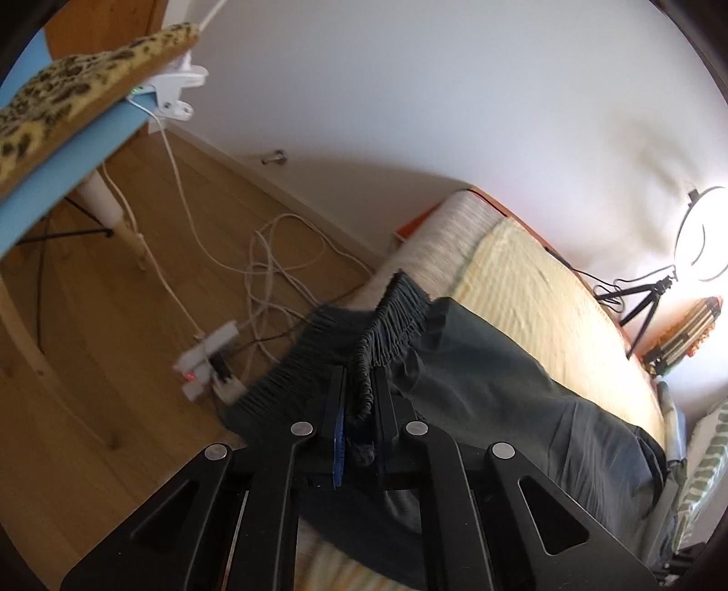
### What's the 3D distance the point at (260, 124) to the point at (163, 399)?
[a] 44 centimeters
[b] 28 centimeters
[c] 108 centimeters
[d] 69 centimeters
[d]

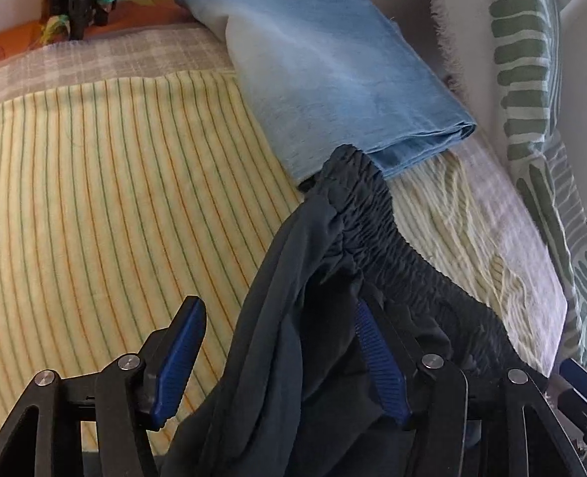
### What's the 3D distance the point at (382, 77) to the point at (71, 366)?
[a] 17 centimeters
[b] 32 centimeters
[b]

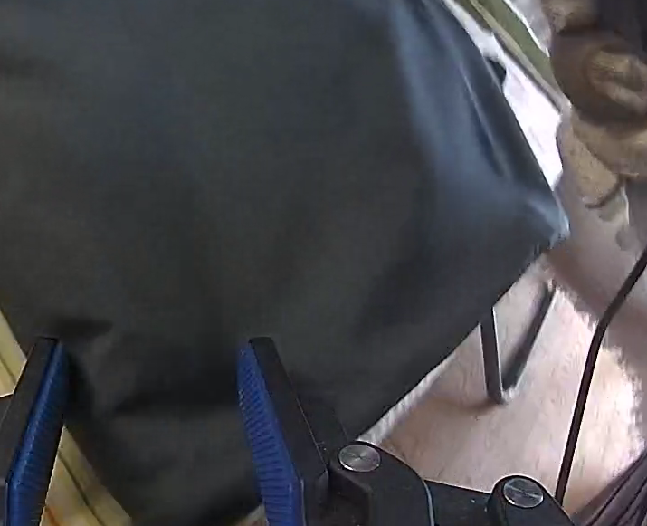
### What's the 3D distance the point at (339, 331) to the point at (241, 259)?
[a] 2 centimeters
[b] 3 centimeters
[b]

